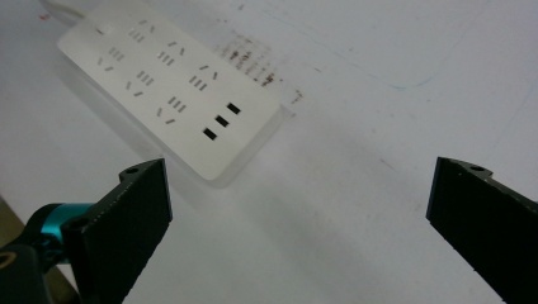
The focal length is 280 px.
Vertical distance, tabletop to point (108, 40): 3.0 centimetres
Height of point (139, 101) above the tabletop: 2.7 centimetres
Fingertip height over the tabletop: 11.6 centimetres
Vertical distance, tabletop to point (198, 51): 2.8 centimetres
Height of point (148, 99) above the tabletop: 2.7 centimetres
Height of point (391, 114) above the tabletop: 0.0 centimetres
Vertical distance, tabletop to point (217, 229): 0.0 centimetres
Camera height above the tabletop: 22.5 centimetres
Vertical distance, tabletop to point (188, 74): 2.8 centimetres
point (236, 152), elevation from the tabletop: 2.8 centimetres
